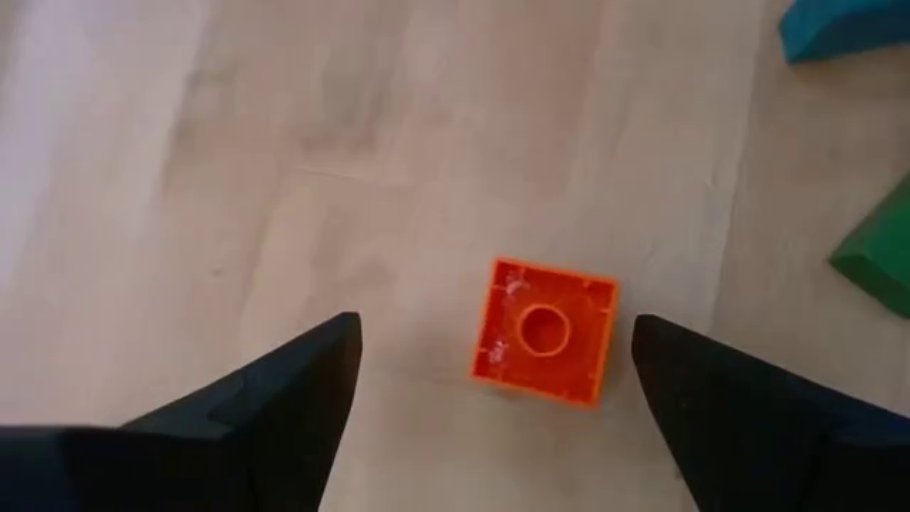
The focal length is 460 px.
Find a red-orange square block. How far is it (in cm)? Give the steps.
Location: (550, 305)
Edge pixels: (484, 319), (607, 344)
Size in the image = √((607 − 484)² + (344 − 319)²) = 126 px
True size ≈ 3.1 cm
Depth = focal length × true size / size in the image = 460 × 3.1 / 126 = 11.3 cm
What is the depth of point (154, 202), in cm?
16.4
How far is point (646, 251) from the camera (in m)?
0.13
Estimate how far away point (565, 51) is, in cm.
14.4
